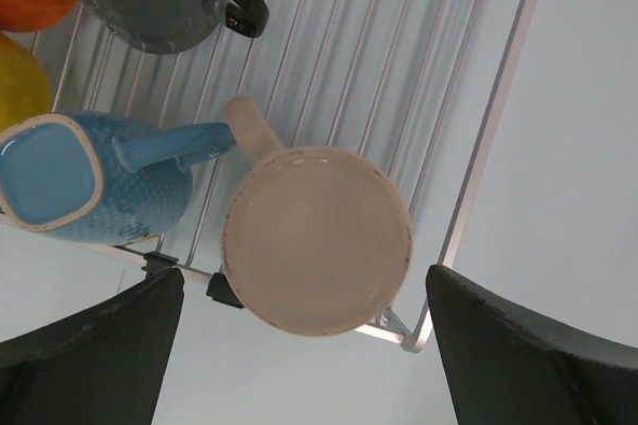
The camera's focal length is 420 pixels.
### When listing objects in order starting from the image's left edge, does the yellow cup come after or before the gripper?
Before

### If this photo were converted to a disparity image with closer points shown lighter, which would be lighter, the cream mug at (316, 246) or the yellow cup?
The cream mug

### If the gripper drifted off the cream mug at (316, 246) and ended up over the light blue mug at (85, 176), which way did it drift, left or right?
Left

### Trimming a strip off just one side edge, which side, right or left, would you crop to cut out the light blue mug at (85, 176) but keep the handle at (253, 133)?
Left

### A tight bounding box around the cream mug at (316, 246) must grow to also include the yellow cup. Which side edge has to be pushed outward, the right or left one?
Left

